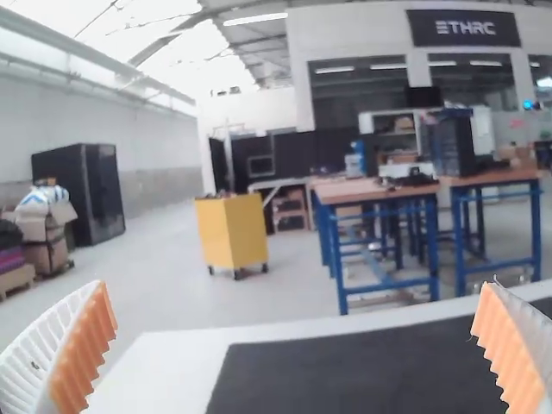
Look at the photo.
How far does the surface at (468, 251) lie from the point of view of this shot? In feet, please. Number only. 14.1
Give the depth of the surface at (33, 116) relative to the camera. In feet, please. Number only. 21.1
From this vantage point, how far off is the surface at (270, 150)? In feet, please. Number only. 22.7
So how far is the surface at (454, 294) from the surface at (270, 150)? In feet, please. Number only. 13.5
Which one's nearer, the surface at (454, 294) or the surface at (229, 237)? surface at (454, 294)
